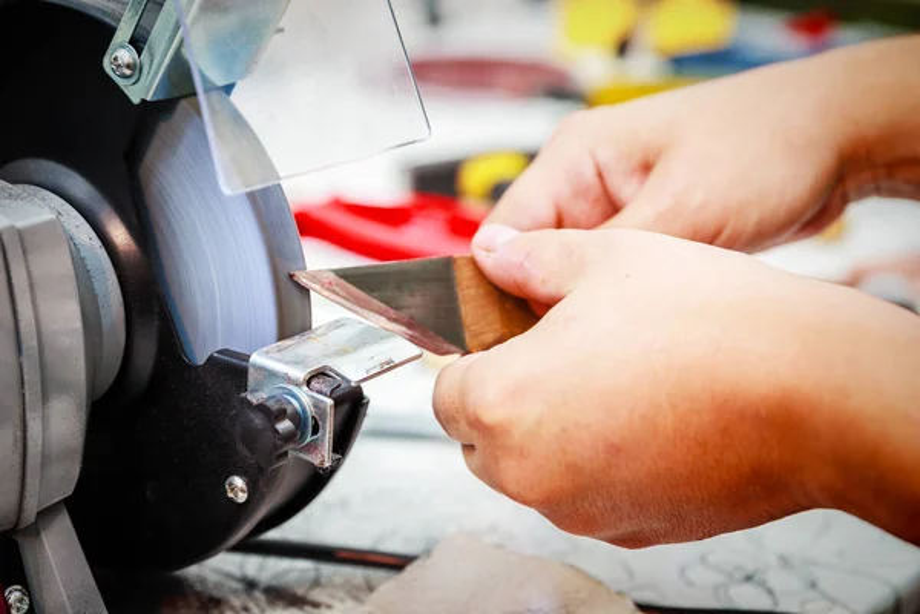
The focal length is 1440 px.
Input: From the camera's point of view, is the grinding wheel seen at (213, 243) more than 30 centimeters away?
Output: Yes
Input: Does the camera see pixel (114, 479) from a shorter distance than pixel (680, 340)?
Output: No
Input: Depth check: which is nearer the camera, pixel (649, 335) or the chisel blade? Reply in plain English.
Output: Going with pixel (649, 335).
Input: distance the grinding wheel seen at (213, 243) and the chisel blade seen at (427, 303)
Reply in plain English.
Output: Straight line: 11.4 centimeters.
Input: What's the as-the-crow-flies distance from pixel (680, 340) to pixel (114, 479)? Reply in plain English.
Output: About 30.1 centimeters apart.
Input: Is it more than 42 centimeters from the camera to pixel (264, 26)?
Output: Yes
